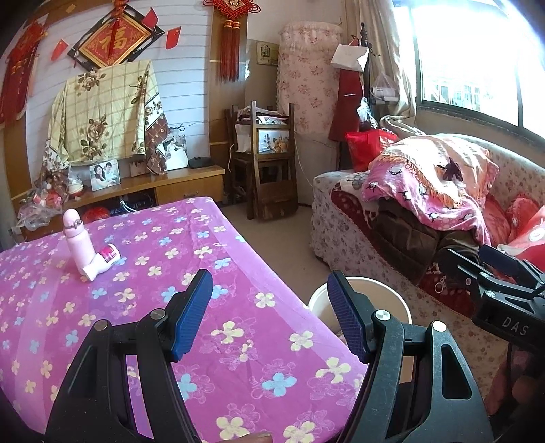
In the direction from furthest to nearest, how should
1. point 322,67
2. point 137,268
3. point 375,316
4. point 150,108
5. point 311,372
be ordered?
point 322,67 → point 150,108 → point 137,268 → point 311,372 → point 375,316

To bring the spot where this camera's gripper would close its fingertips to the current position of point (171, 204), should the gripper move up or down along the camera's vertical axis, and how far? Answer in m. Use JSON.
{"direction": "up", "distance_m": 0.107}

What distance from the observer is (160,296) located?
0.35 metres

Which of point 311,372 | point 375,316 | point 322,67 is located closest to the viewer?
point 375,316

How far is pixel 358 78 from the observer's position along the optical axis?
114.6 cm

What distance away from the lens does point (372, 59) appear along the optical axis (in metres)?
1.15

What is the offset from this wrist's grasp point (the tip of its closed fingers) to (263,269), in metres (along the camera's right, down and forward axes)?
(-0.014, 0.066, 0.316)

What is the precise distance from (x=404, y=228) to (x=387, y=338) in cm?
69.5

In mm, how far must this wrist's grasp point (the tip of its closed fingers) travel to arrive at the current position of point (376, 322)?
74

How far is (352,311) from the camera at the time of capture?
8.1cm

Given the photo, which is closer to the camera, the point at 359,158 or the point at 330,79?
the point at 359,158

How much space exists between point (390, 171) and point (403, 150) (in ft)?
0.51

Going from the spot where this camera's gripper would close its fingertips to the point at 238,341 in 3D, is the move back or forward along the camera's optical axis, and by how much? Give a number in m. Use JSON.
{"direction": "forward", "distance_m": 0.153}

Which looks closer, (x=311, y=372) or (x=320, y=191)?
(x=311, y=372)

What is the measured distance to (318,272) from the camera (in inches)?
43.20

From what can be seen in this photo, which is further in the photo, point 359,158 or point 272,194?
point 272,194

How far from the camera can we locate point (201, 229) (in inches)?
23.83

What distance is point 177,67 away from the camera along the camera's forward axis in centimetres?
126.8

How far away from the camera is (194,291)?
3.65 inches

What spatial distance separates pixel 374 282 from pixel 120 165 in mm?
1815

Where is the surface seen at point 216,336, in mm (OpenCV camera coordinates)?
(-84, 179, 289)

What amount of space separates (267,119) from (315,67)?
26.07 inches

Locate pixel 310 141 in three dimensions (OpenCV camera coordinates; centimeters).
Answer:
(33.7, -68.1, 164.6)

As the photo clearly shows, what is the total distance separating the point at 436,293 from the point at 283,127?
1.47 metres

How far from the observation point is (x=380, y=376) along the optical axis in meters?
0.04

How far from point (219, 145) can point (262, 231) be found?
2.881 feet

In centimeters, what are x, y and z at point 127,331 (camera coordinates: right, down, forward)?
(-6.0, 4.5, 6.4)
